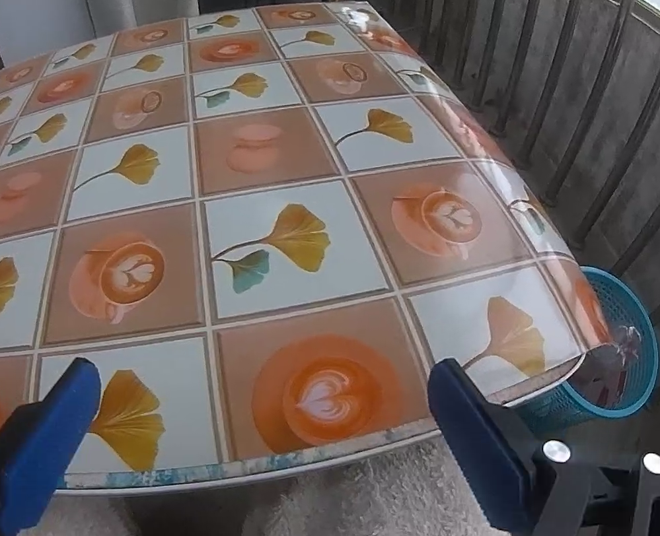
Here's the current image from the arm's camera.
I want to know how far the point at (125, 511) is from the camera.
26.3 centimeters.
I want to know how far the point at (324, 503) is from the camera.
20.7 centimeters.
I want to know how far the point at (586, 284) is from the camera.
23.7 centimeters.
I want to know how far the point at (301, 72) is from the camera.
36.3 centimeters.
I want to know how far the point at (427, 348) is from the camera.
19.6 centimeters.
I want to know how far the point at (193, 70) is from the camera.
36.7 centimeters.
